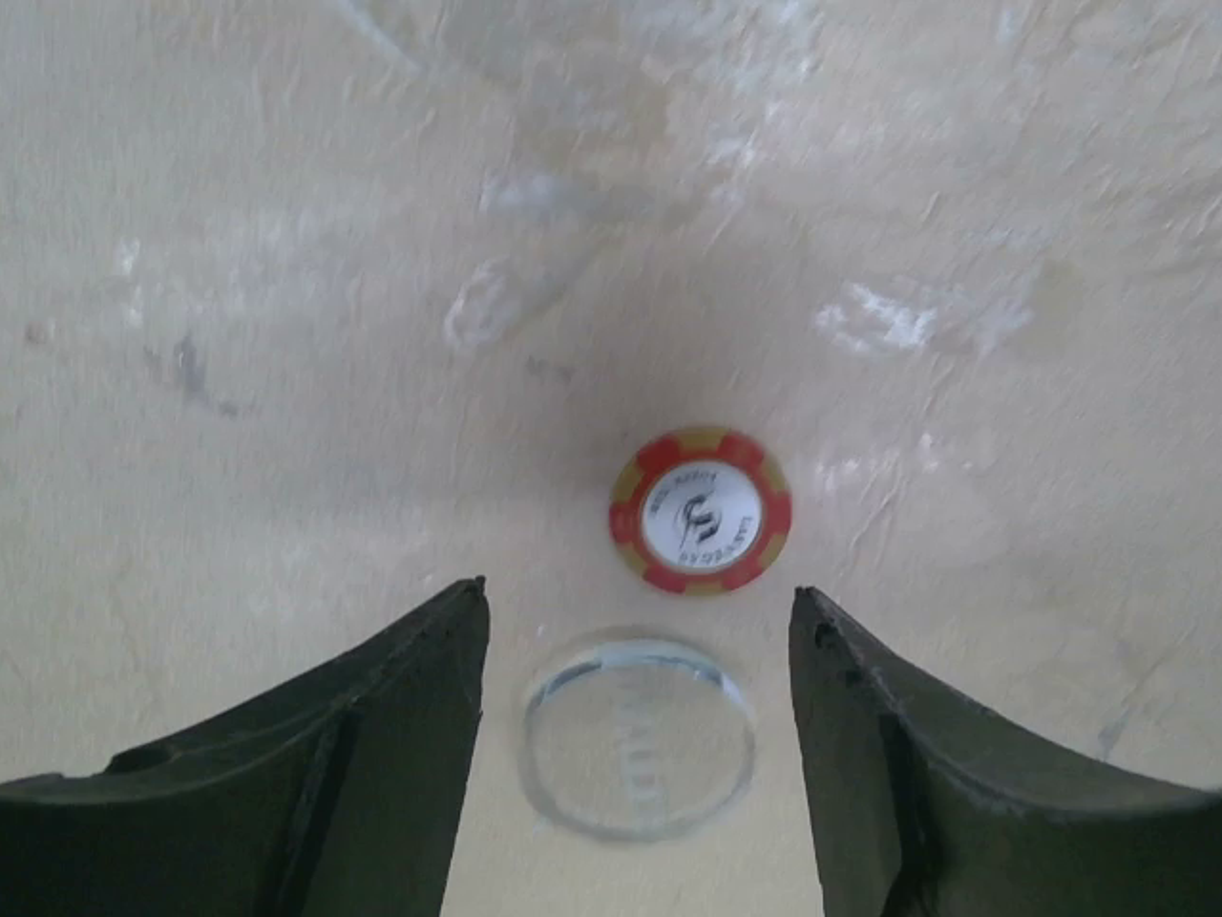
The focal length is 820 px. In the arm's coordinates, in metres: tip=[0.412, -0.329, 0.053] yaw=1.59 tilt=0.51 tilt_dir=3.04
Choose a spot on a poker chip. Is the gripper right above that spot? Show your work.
Poker chip: pixel (701, 507)
Spot straight below the gripper: (634, 524)
Offset right in the image ≈ 0.014 m
Offset up in the image ≈ 0.004 m
Image right, in the arm's axes = (cos(yaw), sin(yaw)) = (cos(1.59), sin(1.59)) = (-0.019, 1.000)
Image up, in the arm's axes = (-sin(yaw), cos(yaw)) = (-1.000, -0.019)
Move = offset right · image right + offset up · image up = 0.014 · (-0.019, 1.000) + 0.004 · (-1.000, -0.019) = (-0.004, 0.014) m
New position = tip + move = (0.412, -0.329) + (-0.004, 0.014) = (0.408, -0.315) m
Length of the move = √((-0.004)² + 0.014²) = 0.015 m
Lined up (within 0.02 m)? 0.015 < 0.02, so yes
